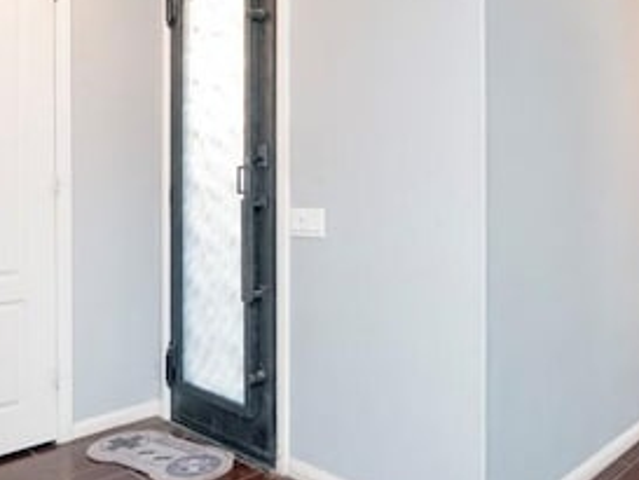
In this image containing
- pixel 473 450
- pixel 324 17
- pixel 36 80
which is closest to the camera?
pixel 473 450

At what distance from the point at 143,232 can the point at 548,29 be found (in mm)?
2378

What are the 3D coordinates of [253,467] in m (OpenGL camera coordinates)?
(-0.27, -0.99, -3.18)

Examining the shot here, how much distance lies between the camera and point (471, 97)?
2214 millimetres

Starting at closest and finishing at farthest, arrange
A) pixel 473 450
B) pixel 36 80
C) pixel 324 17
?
pixel 473 450 → pixel 324 17 → pixel 36 80

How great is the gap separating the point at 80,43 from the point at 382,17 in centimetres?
175

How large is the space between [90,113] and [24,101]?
0.31 m

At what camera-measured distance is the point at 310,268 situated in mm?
2898

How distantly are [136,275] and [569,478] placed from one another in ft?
7.81

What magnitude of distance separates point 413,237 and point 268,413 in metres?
1.16

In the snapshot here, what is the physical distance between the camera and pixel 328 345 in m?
2.84

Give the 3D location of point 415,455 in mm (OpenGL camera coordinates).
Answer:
(360, -771, -2518)

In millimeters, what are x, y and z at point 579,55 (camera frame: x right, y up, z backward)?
(1076, 763, -2650)

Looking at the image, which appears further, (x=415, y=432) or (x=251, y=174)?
(x=251, y=174)

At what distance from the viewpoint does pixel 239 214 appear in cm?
326

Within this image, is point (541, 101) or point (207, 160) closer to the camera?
point (541, 101)

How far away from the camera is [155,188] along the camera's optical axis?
383cm

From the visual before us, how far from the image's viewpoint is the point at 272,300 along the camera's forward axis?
309 centimetres

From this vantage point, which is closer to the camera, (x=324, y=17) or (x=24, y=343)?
(x=324, y=17)

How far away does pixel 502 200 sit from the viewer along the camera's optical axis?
228 centimetres

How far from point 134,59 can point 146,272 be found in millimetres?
1135

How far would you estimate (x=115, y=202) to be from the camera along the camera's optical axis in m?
3.72

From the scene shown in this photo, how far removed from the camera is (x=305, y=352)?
116 inches
